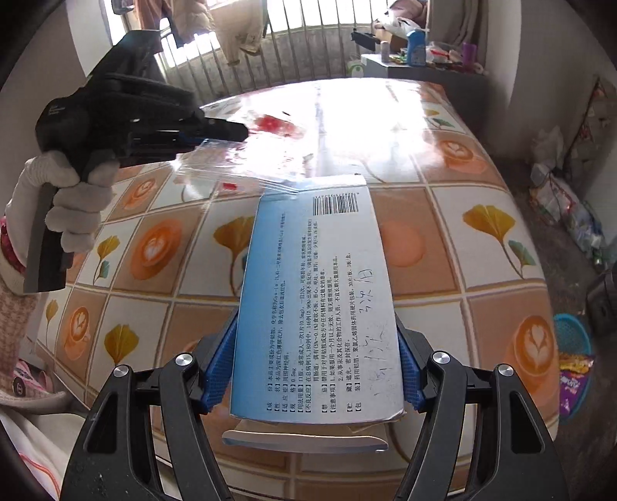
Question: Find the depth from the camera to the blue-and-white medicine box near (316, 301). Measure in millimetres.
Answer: Around 98 mm.

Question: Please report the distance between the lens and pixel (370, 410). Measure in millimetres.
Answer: 68 mm, roughly.

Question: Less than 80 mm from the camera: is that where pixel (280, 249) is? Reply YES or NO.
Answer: NO

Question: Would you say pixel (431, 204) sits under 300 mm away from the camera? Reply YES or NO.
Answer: YES

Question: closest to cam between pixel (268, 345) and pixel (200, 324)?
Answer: Looks like pixel (268, 345).

